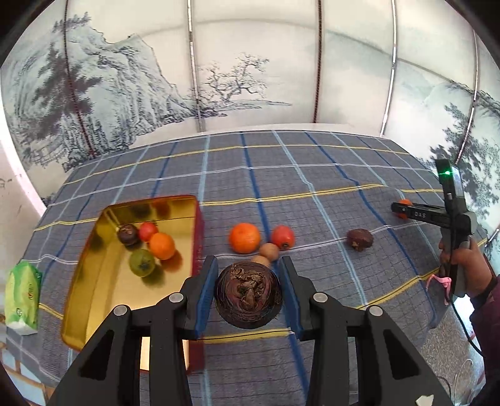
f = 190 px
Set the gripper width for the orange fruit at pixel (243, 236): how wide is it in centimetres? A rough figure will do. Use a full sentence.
Width-wise, the orange fruit at pixel (243, 236) comes in at 4 cm.

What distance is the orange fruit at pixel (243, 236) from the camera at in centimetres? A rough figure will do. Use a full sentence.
The camera's distance to the orange fruit at pixel (243, 236) comes out to 24 cm.

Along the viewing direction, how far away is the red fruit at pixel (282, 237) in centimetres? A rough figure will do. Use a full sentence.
The camera's distance to the red fruit at pixel (282, 237) comes out to 24 cm.

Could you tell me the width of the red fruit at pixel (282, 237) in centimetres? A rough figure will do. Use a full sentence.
The span of the red fruit at pixel (282, 237) from edge to edge is 3 cm.

